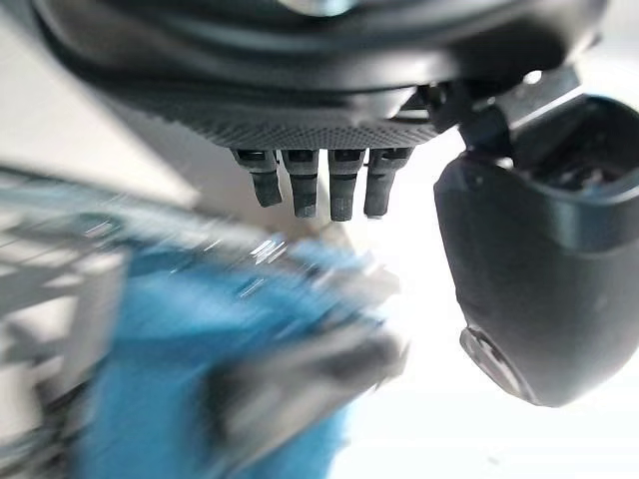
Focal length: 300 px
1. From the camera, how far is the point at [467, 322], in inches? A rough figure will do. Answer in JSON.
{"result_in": 3}
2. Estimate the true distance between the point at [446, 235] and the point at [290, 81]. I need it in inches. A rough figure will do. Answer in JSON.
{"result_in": 2}
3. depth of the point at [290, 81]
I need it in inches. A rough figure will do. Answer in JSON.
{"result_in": 2}
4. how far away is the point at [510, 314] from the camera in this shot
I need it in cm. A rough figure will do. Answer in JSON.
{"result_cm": 7}
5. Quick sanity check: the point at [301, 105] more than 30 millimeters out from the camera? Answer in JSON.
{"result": true}
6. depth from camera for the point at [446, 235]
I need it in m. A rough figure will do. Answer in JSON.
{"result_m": 0.07}
